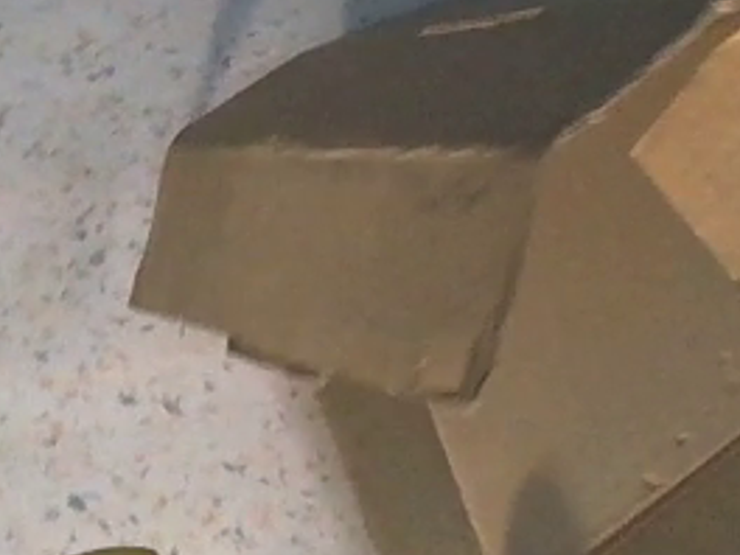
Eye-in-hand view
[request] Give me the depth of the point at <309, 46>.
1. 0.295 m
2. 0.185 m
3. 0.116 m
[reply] 1. 0.295 m
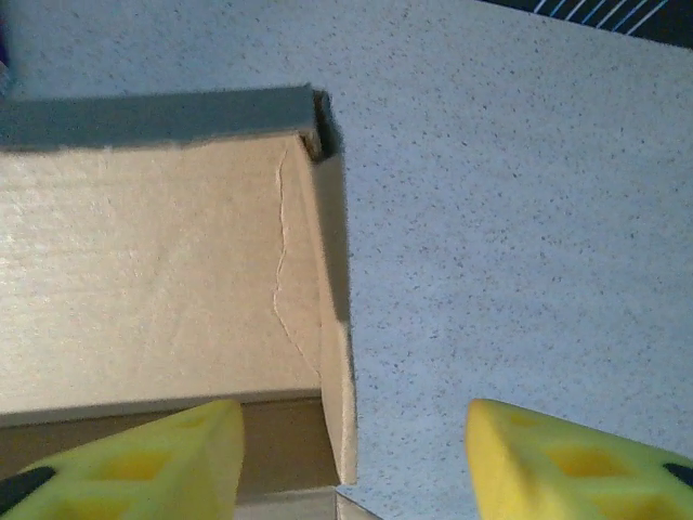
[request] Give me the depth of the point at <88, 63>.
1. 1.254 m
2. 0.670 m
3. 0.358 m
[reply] 3. 0.358 m
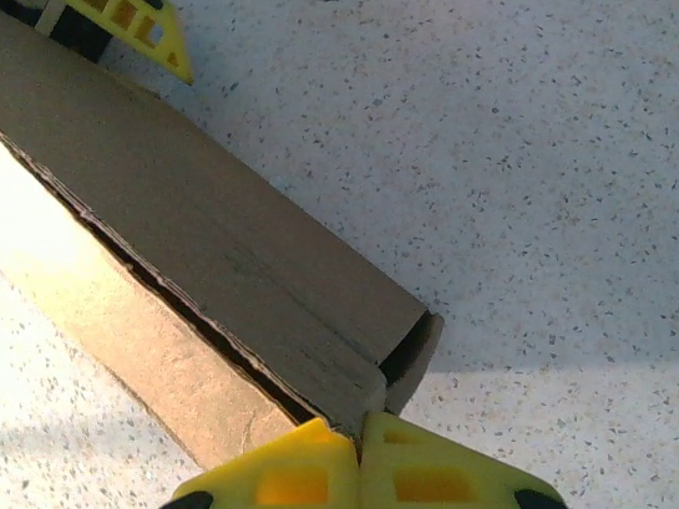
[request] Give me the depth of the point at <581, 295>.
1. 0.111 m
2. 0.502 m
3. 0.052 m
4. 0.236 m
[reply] 4. 0.236 m
